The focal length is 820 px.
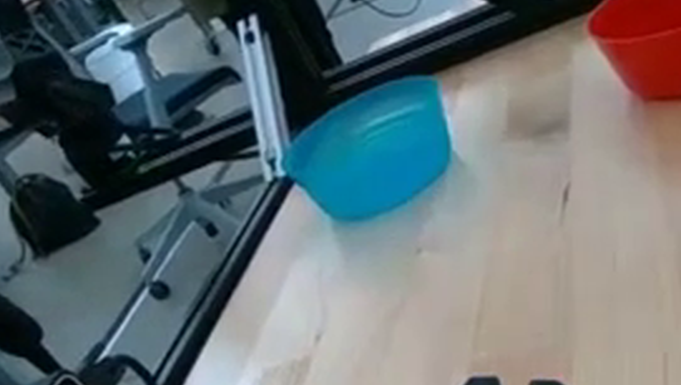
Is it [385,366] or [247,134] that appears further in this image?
[247,134]

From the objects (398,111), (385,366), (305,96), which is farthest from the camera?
(305,96)

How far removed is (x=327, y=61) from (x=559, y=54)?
0.787 ft

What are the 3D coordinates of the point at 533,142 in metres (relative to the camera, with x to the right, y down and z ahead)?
(0.121, -0.031, 0.504)

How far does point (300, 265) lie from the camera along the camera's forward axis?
1.704ft

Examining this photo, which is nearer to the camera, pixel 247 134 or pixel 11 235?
pixel 247 134

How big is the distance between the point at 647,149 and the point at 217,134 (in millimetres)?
488

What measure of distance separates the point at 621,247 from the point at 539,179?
0.104 m

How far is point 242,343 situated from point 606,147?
235mm

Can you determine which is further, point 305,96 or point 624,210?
point 305,96

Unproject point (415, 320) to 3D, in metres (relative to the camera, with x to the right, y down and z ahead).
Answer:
(0.038, 0.063, 0.397)

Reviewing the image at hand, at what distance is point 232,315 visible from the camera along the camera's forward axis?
0.509 meters

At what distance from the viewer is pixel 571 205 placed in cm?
41.6

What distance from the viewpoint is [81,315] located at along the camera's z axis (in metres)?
2.993

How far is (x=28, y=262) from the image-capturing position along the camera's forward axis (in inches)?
152.74

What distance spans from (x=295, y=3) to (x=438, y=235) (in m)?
0.358

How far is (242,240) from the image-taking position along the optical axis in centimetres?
59.9

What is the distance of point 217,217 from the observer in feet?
10.774

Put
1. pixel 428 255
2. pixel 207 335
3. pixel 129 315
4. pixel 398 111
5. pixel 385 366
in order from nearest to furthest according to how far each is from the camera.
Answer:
pixel 385 366 < pixel 428 255 < pixel 207 335 < pixel 398 111 < pixel 129 315

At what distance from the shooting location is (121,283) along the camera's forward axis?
3088 millimetres

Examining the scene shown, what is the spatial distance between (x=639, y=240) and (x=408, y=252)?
143mm

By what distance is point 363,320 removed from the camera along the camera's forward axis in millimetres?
423

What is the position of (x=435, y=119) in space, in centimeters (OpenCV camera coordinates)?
(6.3, -4.6, 52.9)
